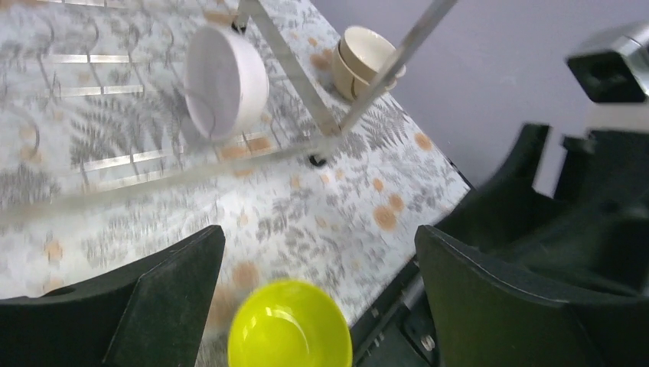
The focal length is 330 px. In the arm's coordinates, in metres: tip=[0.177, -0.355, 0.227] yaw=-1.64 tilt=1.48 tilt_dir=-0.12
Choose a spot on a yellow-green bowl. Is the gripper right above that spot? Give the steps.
Yellow-green bowl: at (289, 332)
Where the gripper would land: (212, 320)
Gap right in the picture ≈ 0.074 m
Gap up in the picture ≈ -0.006 m
Picture right, in the arm's axes = (cos(yaw), sin(yaw)) = (cos(-1.64), sin(-1.64)) = (-0.069, -0.998)
Picture up, in the arm's axes = (-sin(yaw), cos(yaw)) = (0.998, -0.069)
Move = gap right · picture right + gap up · picture up = 0.074 · (-0.069, -0.998) + (-0.006) · (0.998, -0.069) = (-0.011, -0.073) m
Goal = tip + move = (0.177, -0.355) + (-0.011, -0.073) = (0.166, -0.428) m
Distance to move = √((-0.011)² + (-0.073)²) = 0.074 m
Lined up (within 0.02 m)? 0.074 ≥ 0.02, so no
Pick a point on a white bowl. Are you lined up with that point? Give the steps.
White bowl: at (226, 76)
Where the gripper would land: (212, 320)
Gap right in the picture ≈ -0.050 m (measured parallel to the ground, though from here the point appears right of the landing spot)
Gap up in the picture ≈ 0.190 m
Picture right, in the arm's axes = (cos(yaw), sin(yaw)) = (cos(-1.64), sin(-1.64)) = (-0.069, -0.998)
Picture up, in the arm's axes = (-sin(yaw), cos(yaw)) = (0.998, -0.069)
Move = gap right · picture right + gap up · picture up = -0.050 · (-0.069, -0.998) + 0.190 · (0.998, -0.069) = (0.193, 0.037) m
Goal = tip + move = (0.177, -0.355) + (0.193, 0.037) = (0.370, -0.318) m
Distance to move = √(0.193² + 0.037²) = 0.197 m
Lined up (within 0.02 m)? 0.197 ≥ 0.02, so no
